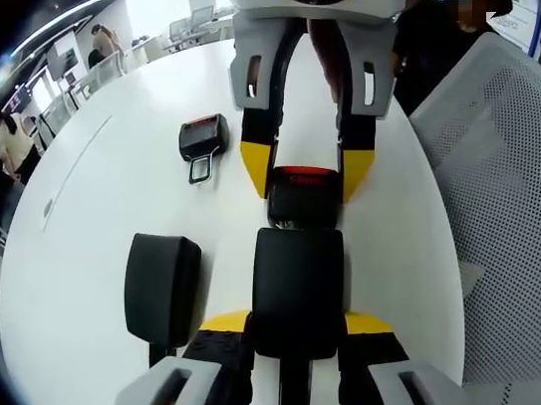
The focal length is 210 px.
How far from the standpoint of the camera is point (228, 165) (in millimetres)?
204

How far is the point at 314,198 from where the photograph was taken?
149 millimetres

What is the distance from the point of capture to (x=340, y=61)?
114 millimetres

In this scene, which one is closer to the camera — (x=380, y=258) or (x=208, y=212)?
(x=380, y=258)

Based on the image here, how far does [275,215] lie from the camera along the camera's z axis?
0.492 ft

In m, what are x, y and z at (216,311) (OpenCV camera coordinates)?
(-0.040, 0.076, 0.133)

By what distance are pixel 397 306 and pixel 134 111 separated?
18.89 inches

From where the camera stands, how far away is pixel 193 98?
0.300m

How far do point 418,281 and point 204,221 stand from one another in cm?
18.0

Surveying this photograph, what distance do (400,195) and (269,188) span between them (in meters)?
0.117

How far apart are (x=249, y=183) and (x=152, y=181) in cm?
11.2

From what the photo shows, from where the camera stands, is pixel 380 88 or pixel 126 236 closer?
pixel 380 88

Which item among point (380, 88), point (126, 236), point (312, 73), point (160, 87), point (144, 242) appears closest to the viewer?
point (380, 88)

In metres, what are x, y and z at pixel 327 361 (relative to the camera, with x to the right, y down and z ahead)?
(0.034, 0.104, 0.106)

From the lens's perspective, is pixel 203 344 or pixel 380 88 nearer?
pixel 203 344

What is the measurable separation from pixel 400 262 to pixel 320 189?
0.276ft

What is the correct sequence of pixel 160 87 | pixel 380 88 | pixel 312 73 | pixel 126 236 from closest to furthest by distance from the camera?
pixel 380 88, pixel 126 236, pixel 312 73, pixel 160 87

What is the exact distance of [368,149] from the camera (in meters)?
0.130

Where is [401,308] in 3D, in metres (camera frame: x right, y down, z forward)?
(0.092, 0.077, 0.117)

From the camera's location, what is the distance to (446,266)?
0.126m

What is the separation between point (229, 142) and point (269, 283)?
0.532 ft

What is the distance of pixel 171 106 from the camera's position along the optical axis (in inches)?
11.64

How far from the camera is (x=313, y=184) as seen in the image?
6.01 inches
